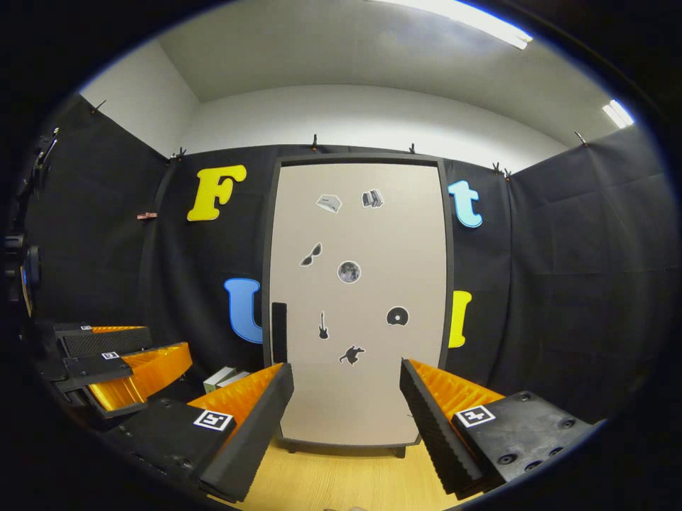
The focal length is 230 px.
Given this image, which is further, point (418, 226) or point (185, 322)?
point (185, 322)

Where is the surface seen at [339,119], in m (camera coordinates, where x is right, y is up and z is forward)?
(-0.012, 0.938, 1.155)

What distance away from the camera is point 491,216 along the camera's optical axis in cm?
91.0

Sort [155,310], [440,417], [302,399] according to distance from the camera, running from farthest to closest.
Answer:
1. [155,310]
2. [302,399]
3. [440,417]

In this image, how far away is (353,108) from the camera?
1.176 m

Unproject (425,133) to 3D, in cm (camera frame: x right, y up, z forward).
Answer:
(50.1, 83.1, 111.6)

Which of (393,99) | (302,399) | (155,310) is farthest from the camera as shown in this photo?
(393,99)

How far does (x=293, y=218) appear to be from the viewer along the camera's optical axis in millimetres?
459

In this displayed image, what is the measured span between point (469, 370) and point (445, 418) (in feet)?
3.621

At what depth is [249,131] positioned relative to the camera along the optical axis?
115.8cm

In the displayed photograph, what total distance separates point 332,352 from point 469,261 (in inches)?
31.44

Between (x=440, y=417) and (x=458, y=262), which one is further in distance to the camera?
(x=458, y=262)

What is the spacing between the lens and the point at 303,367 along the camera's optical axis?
408 mm

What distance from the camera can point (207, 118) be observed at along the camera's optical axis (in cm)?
118.4

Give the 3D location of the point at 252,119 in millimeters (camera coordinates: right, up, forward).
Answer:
(-588, 1033, 1181)

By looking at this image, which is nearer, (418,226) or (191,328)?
(418,226)

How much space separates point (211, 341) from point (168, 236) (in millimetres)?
606

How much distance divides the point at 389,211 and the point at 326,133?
3.293 feet

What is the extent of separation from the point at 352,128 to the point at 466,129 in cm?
76.8

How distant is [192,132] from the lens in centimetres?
115.4

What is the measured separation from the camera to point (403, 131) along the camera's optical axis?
1.123m

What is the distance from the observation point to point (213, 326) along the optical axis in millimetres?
835

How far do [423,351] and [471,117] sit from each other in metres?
1.727
